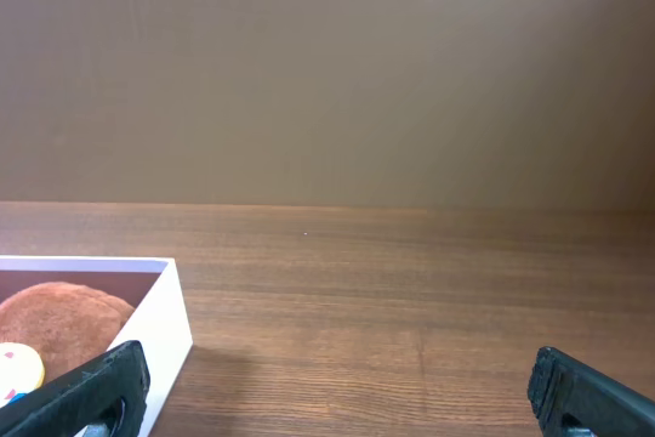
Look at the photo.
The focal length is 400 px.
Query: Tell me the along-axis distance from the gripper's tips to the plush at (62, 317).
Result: Around 5.5 inches.
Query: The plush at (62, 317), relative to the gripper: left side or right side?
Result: Left.
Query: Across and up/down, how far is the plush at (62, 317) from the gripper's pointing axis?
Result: 7.6 inches left / 4.0 inches down.
